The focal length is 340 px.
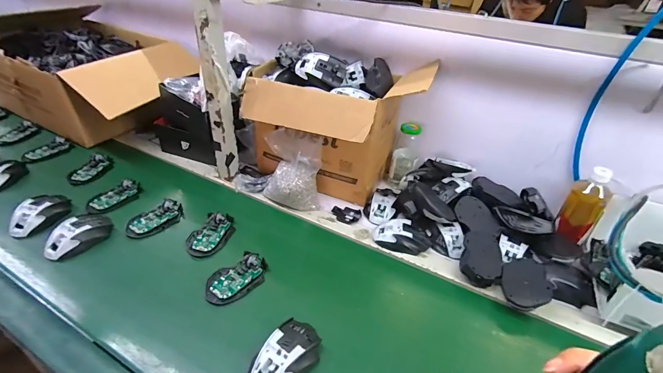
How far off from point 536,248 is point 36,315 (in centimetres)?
90.7

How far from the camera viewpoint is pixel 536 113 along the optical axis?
2.417 ft

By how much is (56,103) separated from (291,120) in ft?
2.129

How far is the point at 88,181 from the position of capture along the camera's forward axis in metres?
0.805

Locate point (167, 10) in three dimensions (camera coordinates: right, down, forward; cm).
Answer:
(-66.2, -70.8, 138.5)

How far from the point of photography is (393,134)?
826mm

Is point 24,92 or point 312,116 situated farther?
point 24,92

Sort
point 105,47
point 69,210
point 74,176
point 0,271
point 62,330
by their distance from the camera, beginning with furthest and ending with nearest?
point 105,47 → point 74,176 → point 69,210 → point 0,271 → point 62,330

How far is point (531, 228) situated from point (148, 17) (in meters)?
1.487

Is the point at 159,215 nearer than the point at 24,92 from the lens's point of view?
Yes

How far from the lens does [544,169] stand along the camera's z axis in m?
0.742

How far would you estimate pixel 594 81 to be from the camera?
63.6 centimetres

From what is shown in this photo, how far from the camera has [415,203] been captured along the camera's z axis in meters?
0.729

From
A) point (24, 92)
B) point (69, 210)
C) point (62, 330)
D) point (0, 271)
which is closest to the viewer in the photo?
point (62, 330)

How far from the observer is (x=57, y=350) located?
495mm

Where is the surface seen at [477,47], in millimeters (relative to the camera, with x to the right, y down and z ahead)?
(320, -306, 753)

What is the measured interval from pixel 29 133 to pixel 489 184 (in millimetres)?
1224

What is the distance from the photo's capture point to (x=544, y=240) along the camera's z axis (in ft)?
2.325

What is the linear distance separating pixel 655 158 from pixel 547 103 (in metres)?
0.213

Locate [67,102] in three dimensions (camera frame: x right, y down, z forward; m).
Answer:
(-0.657, -0.209, 0.856)

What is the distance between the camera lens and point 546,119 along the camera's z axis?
725 mm

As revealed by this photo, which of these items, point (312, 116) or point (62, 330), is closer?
point (62, 330)

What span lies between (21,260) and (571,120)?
1.071 m
